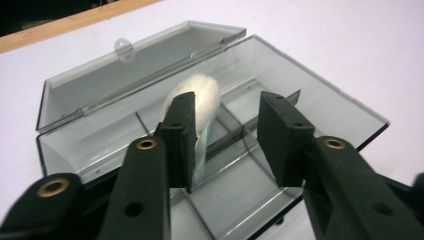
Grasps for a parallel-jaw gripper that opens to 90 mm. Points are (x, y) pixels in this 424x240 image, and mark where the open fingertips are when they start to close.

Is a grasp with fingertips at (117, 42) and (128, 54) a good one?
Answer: Yes

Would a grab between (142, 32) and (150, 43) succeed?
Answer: No

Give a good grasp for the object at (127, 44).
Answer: [[110, 41], [139, 54]]

